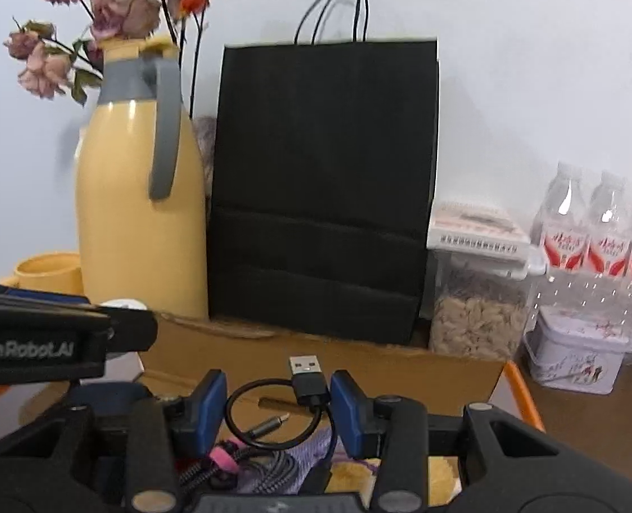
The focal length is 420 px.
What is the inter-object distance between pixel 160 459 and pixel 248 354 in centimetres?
26.5

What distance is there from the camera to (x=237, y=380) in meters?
0.335

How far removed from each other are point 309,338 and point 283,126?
0.248 m

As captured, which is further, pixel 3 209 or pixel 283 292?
pixel 3 209

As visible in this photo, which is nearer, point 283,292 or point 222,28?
point 283,292

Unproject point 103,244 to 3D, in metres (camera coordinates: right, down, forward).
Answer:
(-0.203, -0.014, 0.365)

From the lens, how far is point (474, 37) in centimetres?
44.4

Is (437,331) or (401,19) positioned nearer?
(437,331)

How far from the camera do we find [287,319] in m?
0.485

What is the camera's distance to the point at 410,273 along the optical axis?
42.5cm

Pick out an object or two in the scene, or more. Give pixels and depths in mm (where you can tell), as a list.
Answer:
- short black USB cable (306, 377)
- table (615, 425): 305 mm
- open cardboard box (333, 352): 309 mm

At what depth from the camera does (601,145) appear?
1.379 ft

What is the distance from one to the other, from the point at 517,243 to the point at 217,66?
1.538 ft

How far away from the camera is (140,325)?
0.475ft

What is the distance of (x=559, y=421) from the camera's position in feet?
1.052

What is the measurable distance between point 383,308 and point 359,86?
234mm

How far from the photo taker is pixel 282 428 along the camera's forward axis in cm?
30.3

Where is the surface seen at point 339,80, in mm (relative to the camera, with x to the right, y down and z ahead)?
(27, -185, 412)
